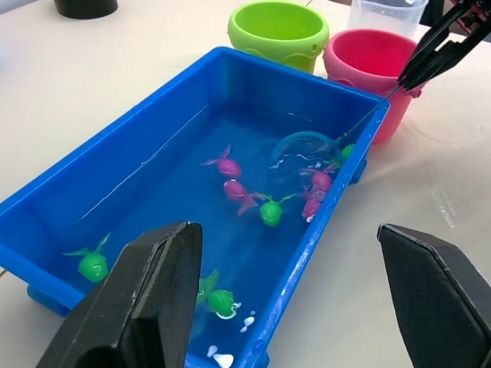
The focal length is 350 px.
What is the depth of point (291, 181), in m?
0.354
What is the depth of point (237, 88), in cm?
40.4
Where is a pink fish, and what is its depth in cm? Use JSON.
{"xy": [234, 190], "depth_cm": 32.9}
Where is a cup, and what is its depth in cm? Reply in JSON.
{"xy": [398, 17], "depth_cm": 46.1}
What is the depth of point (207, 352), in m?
0.238
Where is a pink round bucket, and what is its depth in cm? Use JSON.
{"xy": [366, 60], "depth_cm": 43.6}
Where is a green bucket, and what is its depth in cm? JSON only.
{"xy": [286, 33], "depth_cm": 47.0}
